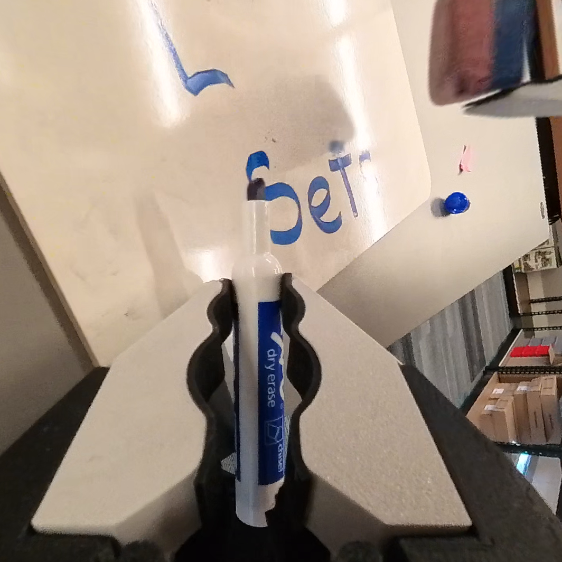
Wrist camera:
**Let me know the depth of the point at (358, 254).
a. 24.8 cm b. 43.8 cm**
a. 24.8 cm

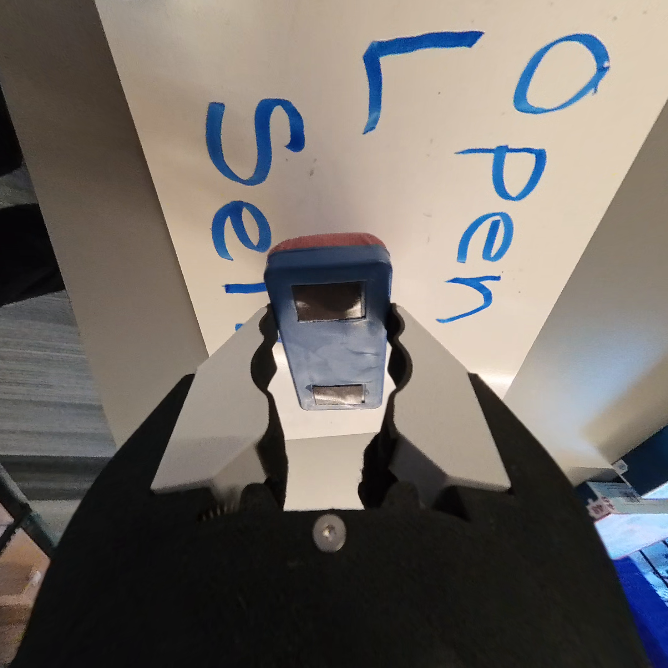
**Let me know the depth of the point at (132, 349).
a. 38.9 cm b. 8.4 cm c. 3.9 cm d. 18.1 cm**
d. 18.1 cm

